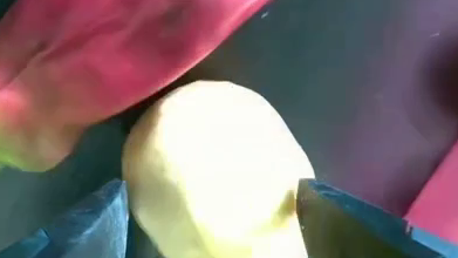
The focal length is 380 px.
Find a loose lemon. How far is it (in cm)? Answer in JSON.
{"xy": [214, 199], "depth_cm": 10.6}
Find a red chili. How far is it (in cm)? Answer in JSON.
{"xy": [143, 17], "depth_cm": 8.3}
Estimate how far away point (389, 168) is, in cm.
18.4
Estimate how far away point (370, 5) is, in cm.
13.2
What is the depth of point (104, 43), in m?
0.085
